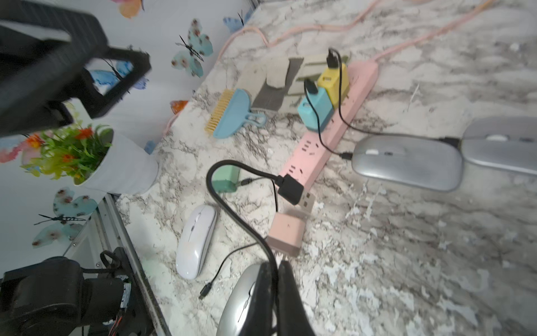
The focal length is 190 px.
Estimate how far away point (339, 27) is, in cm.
38.3
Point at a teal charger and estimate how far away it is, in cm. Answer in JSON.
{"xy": [319, 98], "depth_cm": 24.2}
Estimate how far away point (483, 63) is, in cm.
24.3
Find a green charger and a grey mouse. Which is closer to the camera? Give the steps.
Green charger: pixel (226, 174), depth ≈ 32.8 cm
Grey mouse: pixel (422, 162), depth ≈ 22.3 cm
Comparison: 22.3 < 32.8
Closer: grey mouse
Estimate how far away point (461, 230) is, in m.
0.191
